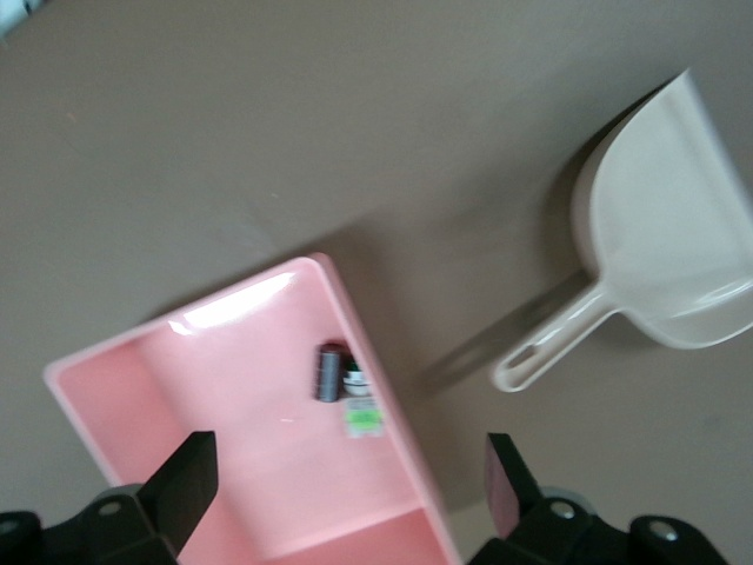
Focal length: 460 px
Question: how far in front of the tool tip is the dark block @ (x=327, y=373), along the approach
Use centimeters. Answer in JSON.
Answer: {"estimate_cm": 26}

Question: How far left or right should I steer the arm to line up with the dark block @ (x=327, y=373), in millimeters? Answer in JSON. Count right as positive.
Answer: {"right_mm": -39}

